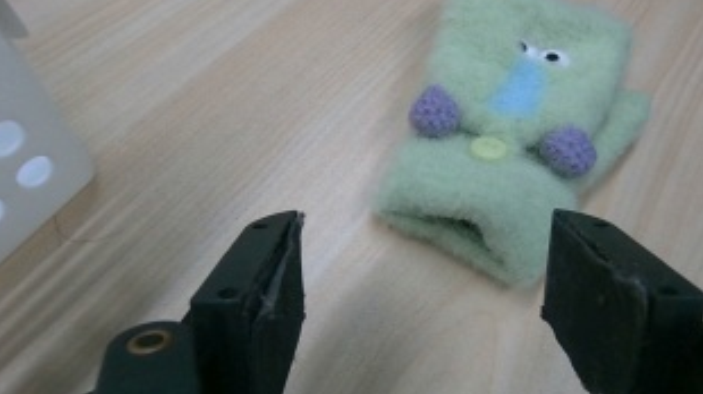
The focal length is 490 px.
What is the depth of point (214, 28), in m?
0.183
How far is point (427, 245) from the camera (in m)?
0.154
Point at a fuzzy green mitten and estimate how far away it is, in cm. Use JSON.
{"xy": [527, 114], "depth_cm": 15.7}
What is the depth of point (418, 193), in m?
0.144
